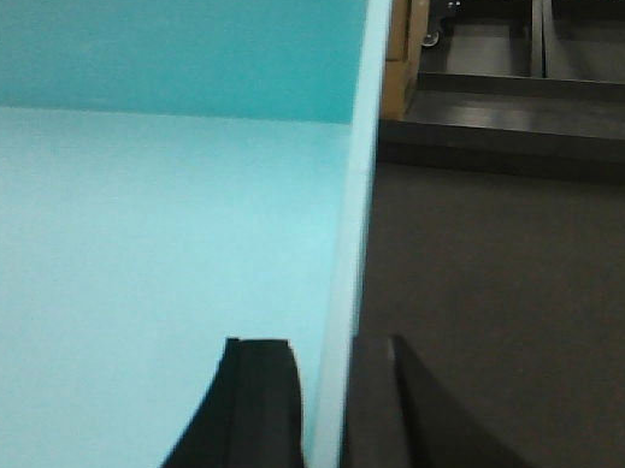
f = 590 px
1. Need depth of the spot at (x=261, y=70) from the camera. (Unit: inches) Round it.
9 in
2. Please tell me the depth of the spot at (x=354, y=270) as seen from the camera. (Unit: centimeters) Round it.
13 cm
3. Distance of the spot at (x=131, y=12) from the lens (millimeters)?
225 mm
